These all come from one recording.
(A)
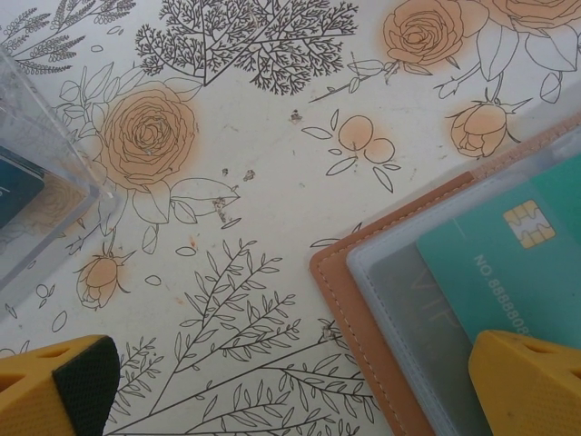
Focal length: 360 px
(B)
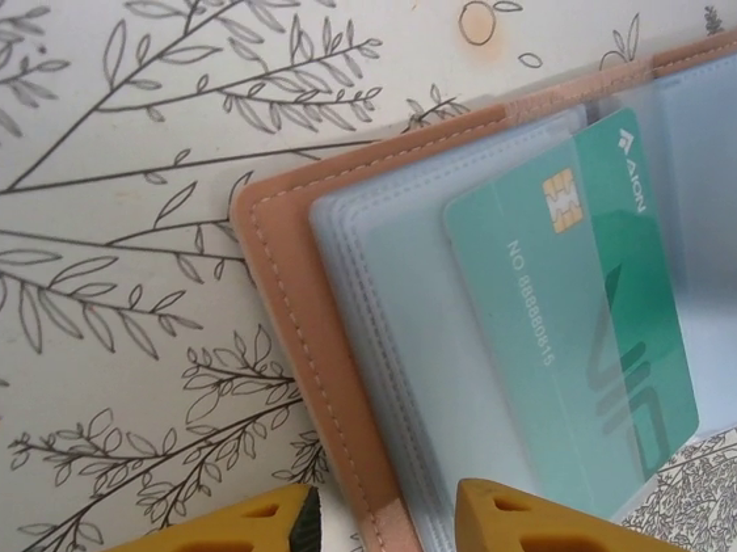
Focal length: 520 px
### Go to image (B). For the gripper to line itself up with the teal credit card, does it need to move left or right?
Right.

